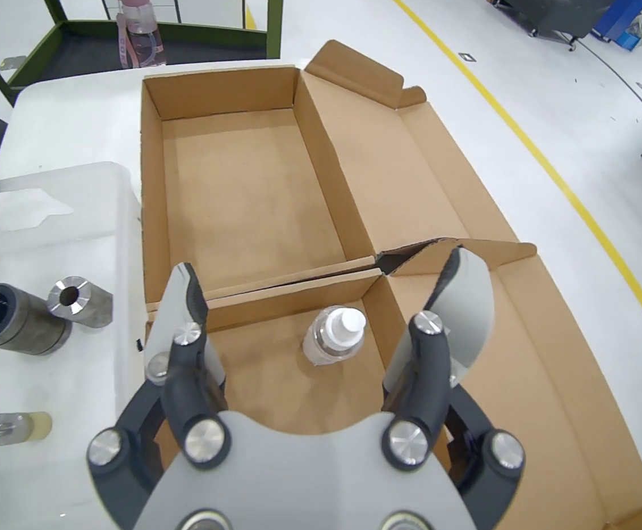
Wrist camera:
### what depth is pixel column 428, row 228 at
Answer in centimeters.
About 33.6 cm

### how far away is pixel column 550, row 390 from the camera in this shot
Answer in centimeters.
About 30.5 cm

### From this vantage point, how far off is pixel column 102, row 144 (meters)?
About 0.363 m

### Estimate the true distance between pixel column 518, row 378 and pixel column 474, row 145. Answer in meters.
About 1.500 m

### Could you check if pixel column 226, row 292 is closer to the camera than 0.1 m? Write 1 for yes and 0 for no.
0

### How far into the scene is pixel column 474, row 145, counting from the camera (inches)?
About 55.7 in

